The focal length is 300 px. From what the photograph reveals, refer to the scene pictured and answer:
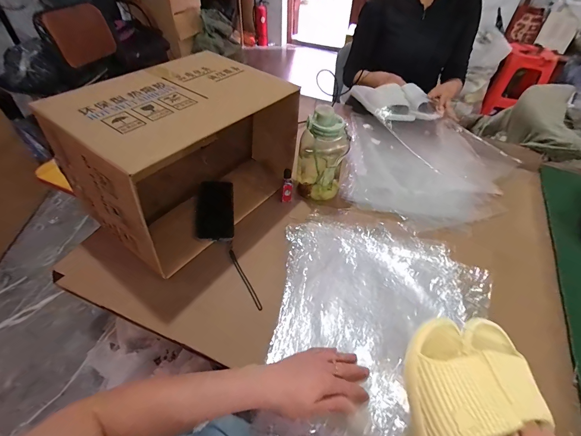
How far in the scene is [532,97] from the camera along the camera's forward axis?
42.61 inches

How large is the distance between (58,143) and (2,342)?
1.16 meters

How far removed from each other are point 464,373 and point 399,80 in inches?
36.96

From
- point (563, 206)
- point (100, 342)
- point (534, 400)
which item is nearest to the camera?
point (534, 400)

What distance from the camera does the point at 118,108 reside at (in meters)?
0.49

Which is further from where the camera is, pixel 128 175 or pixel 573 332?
pixel 573 332

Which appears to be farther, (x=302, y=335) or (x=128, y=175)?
(x=302, y=335)

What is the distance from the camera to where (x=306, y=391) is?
1.277ft

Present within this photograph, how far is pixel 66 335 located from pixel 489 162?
159.2cm

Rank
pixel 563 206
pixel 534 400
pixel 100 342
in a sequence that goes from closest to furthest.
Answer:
pixel 534 400 → pixel 563 206 → pixel 100 342

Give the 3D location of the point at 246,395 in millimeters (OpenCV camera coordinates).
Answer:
(-54, 220, 369)

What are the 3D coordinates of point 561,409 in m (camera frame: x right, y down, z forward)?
(0.394, 0.278, 0.433)

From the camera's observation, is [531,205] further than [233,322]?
Yes

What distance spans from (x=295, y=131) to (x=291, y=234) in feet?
0.79

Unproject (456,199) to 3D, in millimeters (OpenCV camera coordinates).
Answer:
(435, -47, 782)

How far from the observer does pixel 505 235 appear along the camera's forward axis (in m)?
0.66

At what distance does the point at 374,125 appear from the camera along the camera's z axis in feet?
3.17

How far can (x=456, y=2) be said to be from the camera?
0.95 metres

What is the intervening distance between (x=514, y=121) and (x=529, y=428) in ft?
3.83

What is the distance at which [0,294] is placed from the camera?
4.230 feet

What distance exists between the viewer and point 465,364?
13.66 inches

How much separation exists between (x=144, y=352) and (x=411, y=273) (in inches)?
37.71

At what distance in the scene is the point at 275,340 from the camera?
48.6cm
